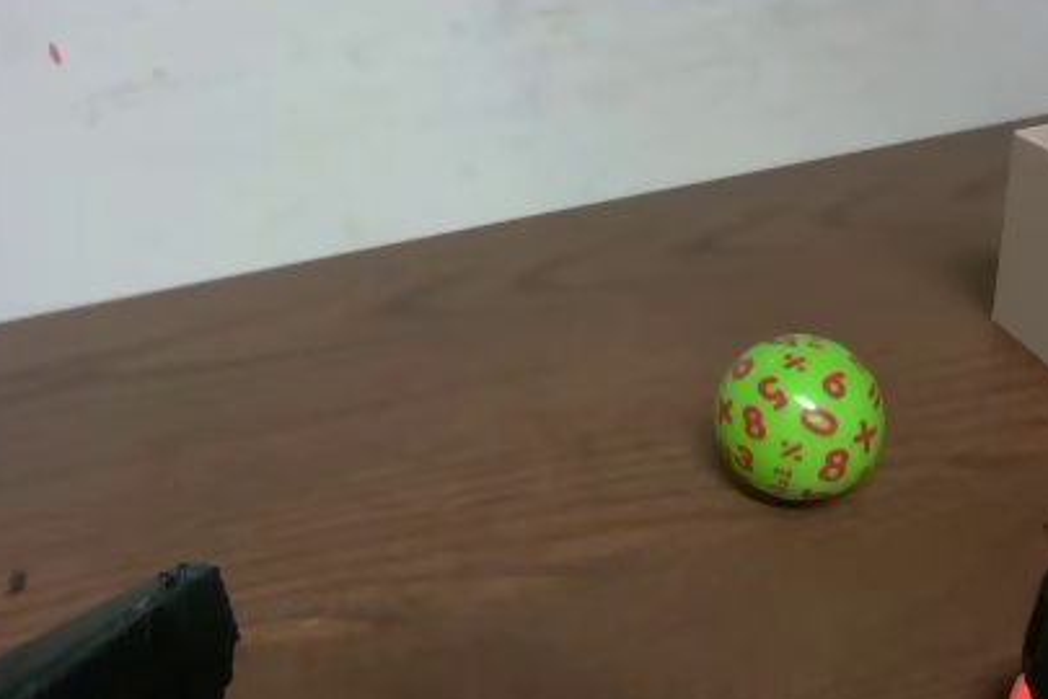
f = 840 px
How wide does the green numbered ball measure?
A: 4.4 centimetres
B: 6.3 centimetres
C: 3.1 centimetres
B
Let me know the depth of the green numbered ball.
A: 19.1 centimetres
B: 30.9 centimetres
B
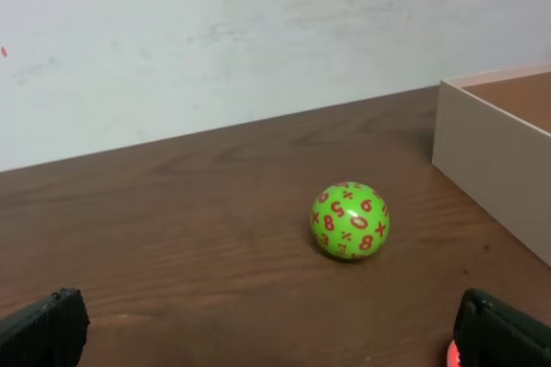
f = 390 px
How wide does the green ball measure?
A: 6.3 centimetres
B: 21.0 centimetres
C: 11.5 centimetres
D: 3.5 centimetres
A
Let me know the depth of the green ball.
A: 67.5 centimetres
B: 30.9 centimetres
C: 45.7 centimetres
B
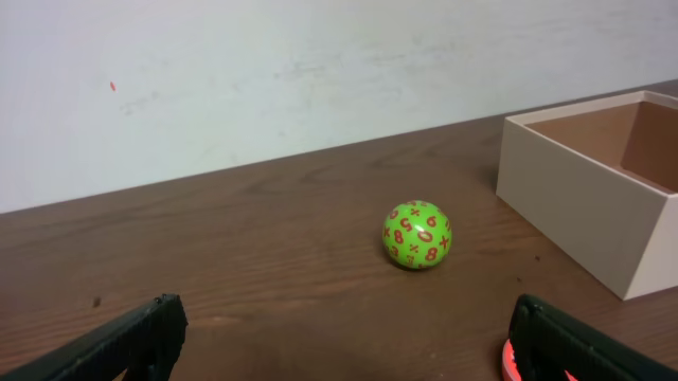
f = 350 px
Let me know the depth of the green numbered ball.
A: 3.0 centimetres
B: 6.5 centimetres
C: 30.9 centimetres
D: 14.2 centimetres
C
